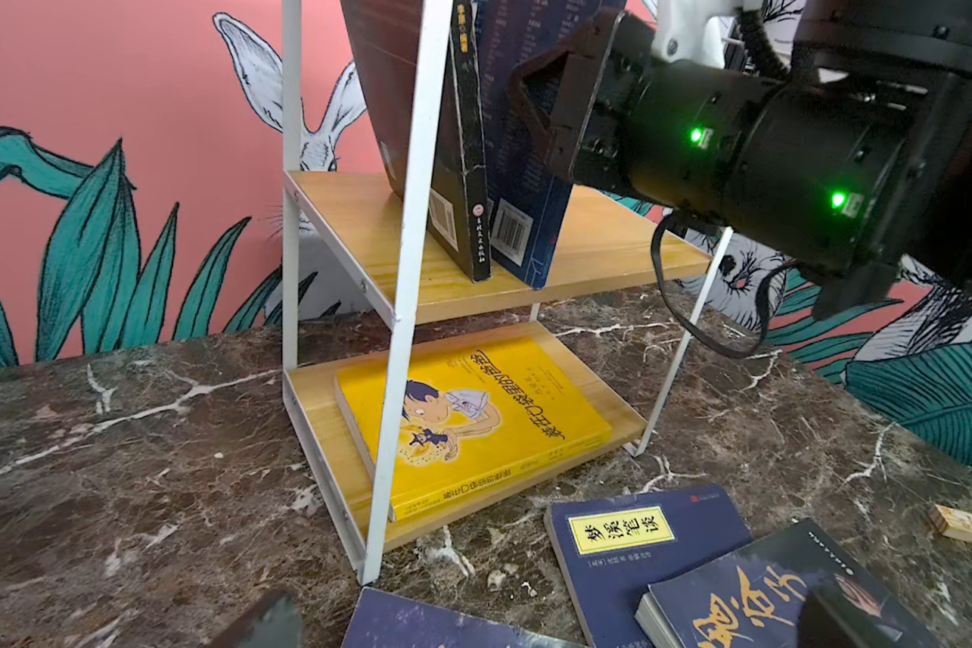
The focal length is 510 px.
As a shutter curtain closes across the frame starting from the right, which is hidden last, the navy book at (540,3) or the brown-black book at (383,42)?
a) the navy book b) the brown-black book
b
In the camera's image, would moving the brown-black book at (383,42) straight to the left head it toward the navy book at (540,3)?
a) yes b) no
b
